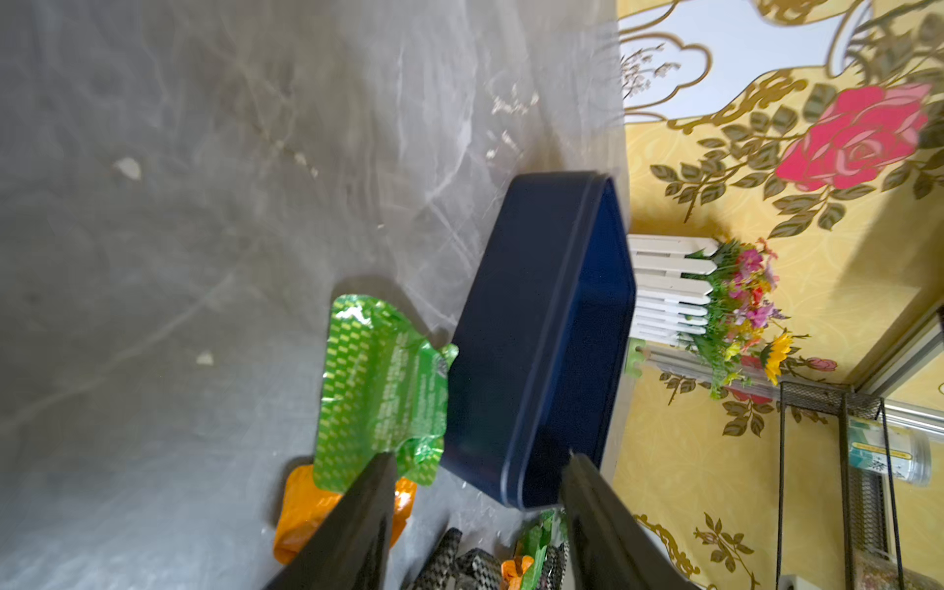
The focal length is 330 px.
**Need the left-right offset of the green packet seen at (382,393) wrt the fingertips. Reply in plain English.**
The side offset from the fingertips to the green packet seen at (382,393) works out to 0.035 m to the left.

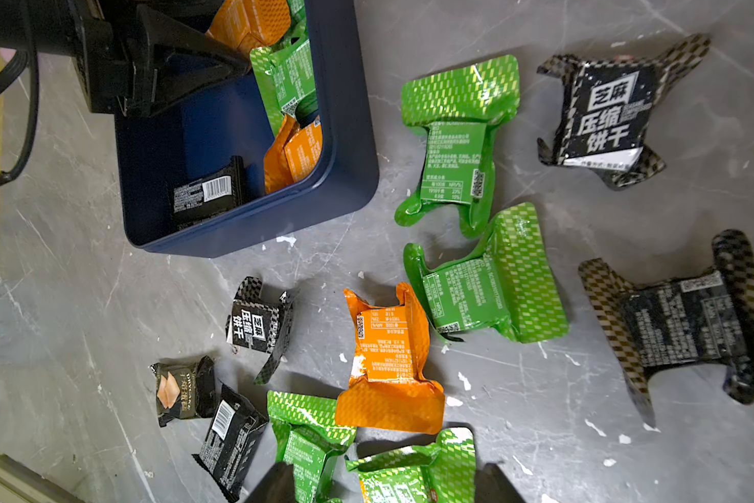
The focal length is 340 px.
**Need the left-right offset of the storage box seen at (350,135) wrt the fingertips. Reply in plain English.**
The side offset from the fingertips to the storage box seen at (350,135) works out to 0.016 m to the left.

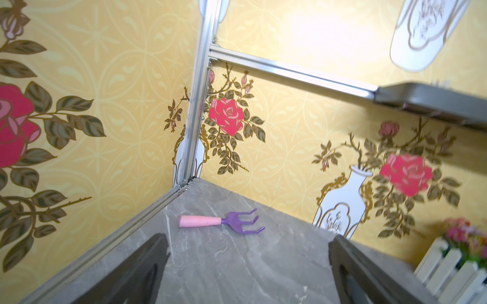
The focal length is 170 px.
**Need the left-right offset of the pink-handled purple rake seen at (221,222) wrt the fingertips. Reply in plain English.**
The side offset from the fingertips to the pink-handled purple rake seen at (221,222) works out to 0.059 m to the left.

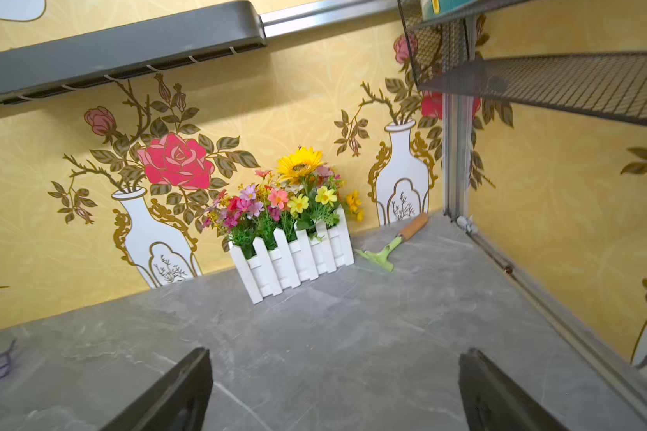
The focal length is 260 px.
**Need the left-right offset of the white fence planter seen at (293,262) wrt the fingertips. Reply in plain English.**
The side offset from the fingertips to the white fence planter seen at (293,262) works out to 0.066 m to the left.

